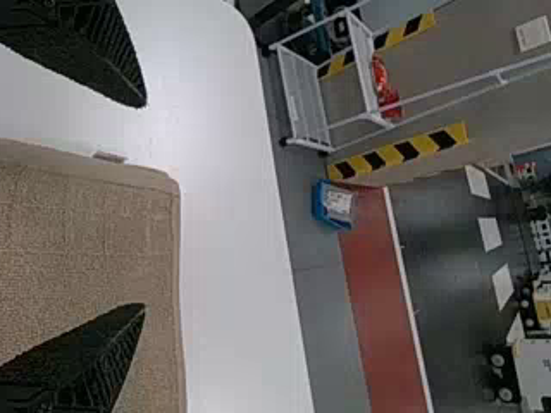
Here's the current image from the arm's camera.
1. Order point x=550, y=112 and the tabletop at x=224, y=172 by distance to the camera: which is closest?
tabletop at x=224, y=172
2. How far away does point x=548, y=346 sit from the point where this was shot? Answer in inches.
158.4
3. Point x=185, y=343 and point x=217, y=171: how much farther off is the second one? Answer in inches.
2.9
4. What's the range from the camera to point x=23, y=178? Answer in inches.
9.9
